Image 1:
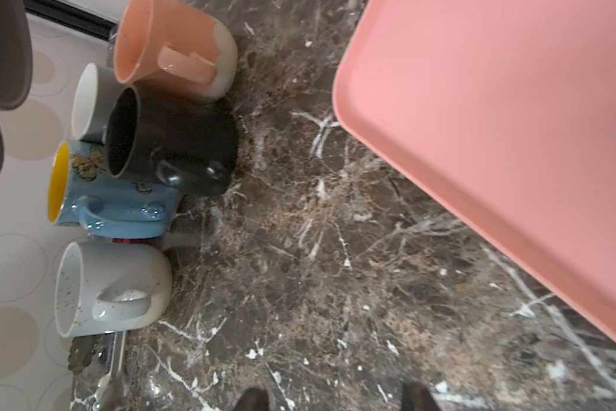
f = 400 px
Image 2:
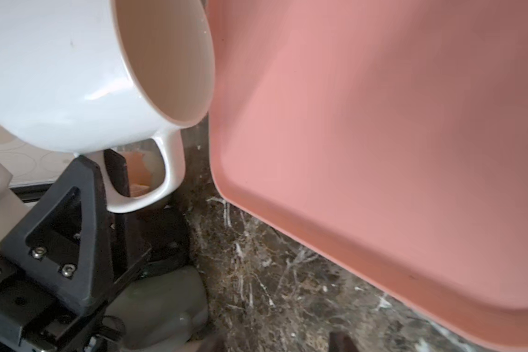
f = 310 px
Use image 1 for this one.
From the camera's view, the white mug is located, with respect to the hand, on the left.
